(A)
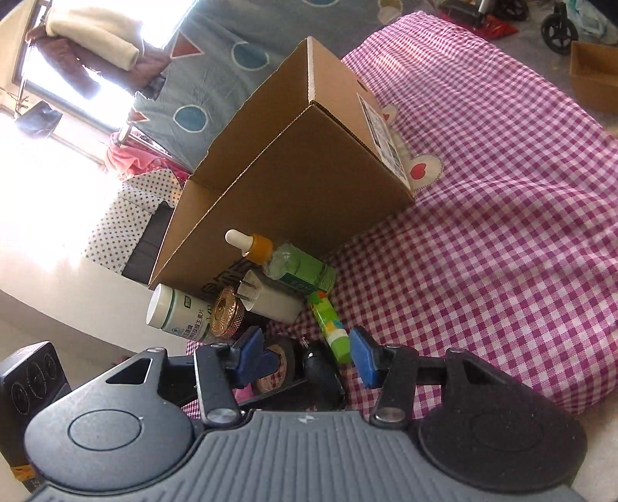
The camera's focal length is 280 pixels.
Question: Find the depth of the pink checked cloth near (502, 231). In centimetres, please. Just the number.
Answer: 13.9

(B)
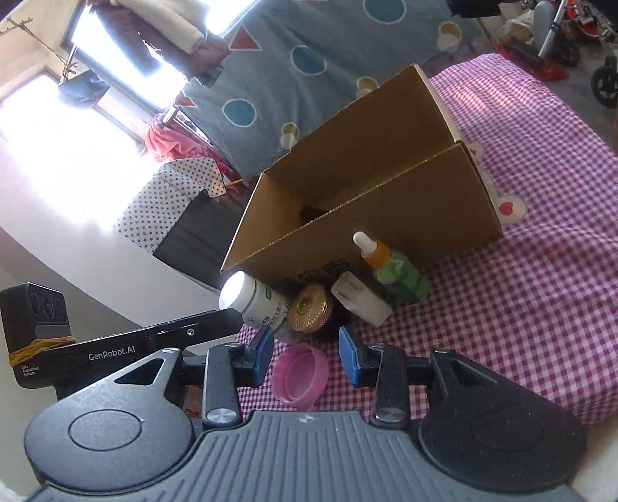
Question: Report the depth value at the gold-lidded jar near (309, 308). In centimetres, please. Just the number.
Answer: 29.2

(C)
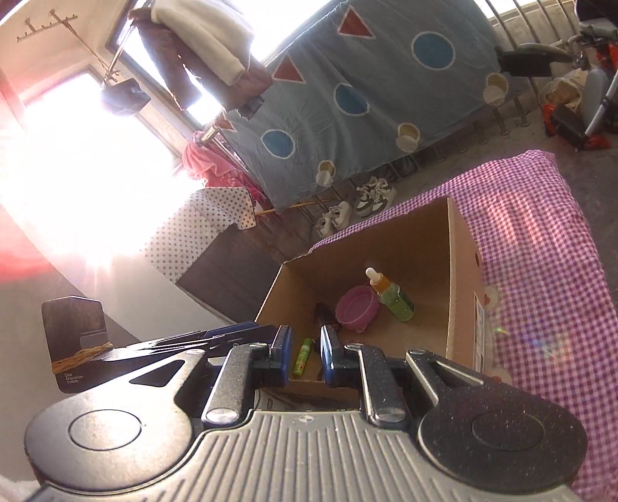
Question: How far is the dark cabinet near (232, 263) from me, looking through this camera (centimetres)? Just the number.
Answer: 135.9

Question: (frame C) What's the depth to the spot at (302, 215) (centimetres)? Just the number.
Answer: 196.0

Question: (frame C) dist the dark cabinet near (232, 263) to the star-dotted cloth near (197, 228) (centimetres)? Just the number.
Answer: 23.9

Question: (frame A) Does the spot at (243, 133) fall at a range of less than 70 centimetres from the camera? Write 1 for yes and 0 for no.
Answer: 1

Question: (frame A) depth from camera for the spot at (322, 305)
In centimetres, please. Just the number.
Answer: 21.4

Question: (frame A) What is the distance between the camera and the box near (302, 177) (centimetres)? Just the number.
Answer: 18.2

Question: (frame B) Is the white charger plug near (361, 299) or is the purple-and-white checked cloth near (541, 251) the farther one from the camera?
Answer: white charger plug

